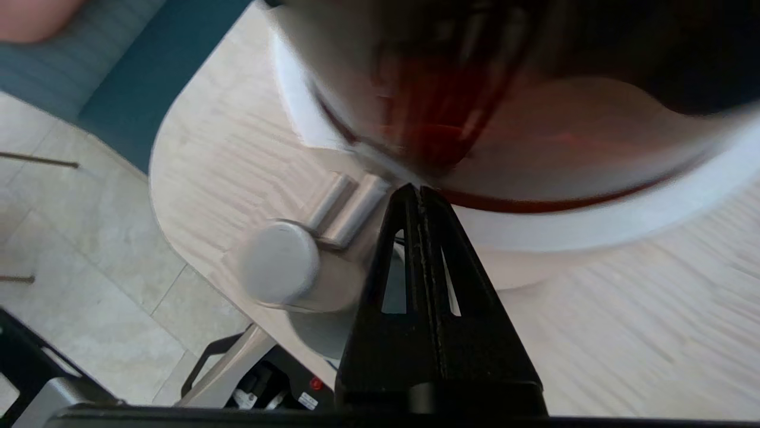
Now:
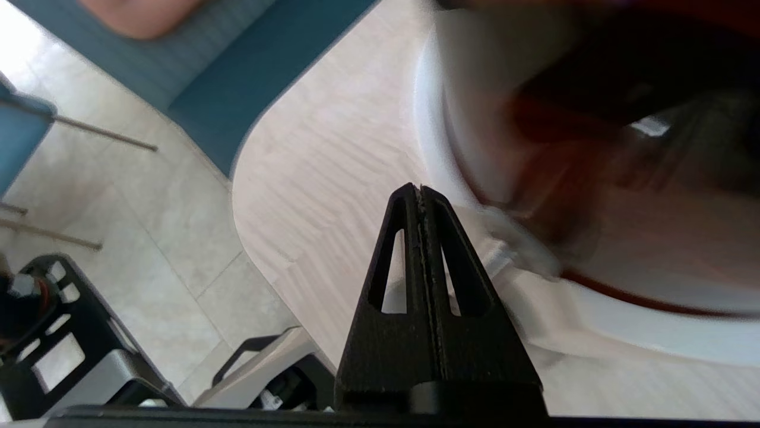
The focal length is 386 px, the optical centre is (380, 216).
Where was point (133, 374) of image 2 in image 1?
[77, 399]
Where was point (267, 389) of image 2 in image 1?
[239, 388]
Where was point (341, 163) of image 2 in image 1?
[260, 143]
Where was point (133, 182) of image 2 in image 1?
[58, 204]
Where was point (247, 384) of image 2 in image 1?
[218, 388]
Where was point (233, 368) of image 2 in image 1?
[201, 374]
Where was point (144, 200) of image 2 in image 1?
[74, 222]
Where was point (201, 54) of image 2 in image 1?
[103, 54]
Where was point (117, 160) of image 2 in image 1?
[34, 183]
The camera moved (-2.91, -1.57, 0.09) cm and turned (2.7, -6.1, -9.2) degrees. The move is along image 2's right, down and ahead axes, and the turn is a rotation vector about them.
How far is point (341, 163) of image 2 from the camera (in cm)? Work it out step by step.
Match in image 1: (260, 143)
Lens distortion: small
With the camera's turn undone = (260, 143) rotated by (-2.7, 6.1, 9.2) degrees = (316, 149)
Parallax in x = 316 − 341 = -25 px
Pixels from centre = 316 − 380 = -64 px
Depth = (focal length × move right − pixels from centre × move ahead) / parallax = (386 × (-2.91) − (-64) × 0.09) / (-25) = (-1123.26 − (-5.76)) / (-25) = -1117.5 / (-25) = 44.7 cm
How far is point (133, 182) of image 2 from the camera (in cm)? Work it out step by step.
Match in image 1: (58, 204)
Lens distortion: small
With the camera's turn undone = (58, 204) rotated by (-2.7, 6.1, 9.2) degrees = (127, 178)
Parallax in x = 127 − 133 = -6 px, too small to triangulate
Estimated depth ≈ 168.0 cm
